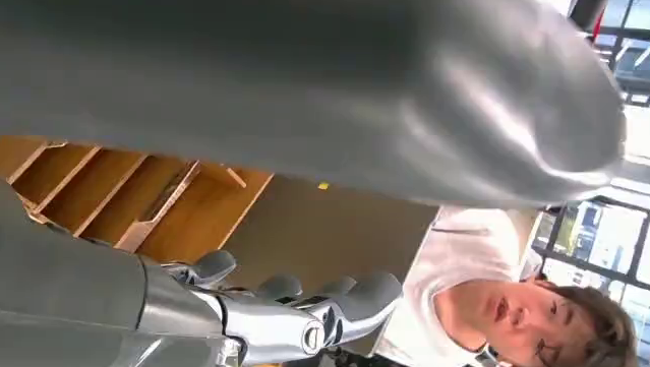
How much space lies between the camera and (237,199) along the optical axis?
1.126 feet

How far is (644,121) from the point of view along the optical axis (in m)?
4.694

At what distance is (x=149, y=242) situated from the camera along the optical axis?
1.100ft

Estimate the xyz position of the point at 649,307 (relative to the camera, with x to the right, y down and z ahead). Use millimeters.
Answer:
(3062, 1176, 4492)

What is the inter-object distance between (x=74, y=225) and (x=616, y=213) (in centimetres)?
539.8

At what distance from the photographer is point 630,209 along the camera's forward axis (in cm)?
466.9

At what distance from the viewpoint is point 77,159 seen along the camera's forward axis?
0.850 ft

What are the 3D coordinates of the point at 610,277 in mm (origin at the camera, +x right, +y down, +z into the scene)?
(2795, 919, 4612)

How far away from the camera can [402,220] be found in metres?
0.425

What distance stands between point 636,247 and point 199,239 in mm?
5318

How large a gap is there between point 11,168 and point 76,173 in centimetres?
5.1

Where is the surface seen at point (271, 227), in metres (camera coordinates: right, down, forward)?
(-0.065, 0.051, 0.517)

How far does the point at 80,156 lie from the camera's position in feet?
0.854

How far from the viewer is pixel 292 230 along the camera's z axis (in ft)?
1.620

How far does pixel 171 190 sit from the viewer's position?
0.957 feet
